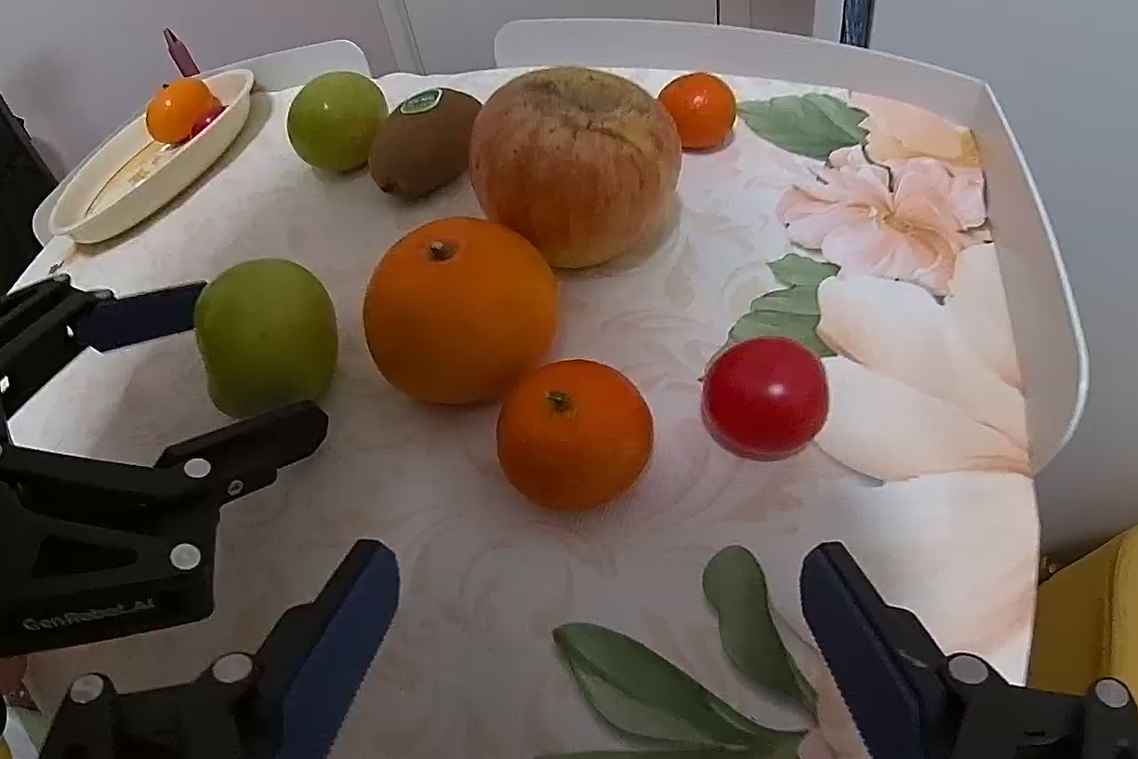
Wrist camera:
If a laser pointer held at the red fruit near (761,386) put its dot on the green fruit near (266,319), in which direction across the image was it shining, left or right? left
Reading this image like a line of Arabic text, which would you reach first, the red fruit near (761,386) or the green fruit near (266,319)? the red fruit
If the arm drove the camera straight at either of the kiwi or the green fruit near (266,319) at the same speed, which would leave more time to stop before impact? the kiwi
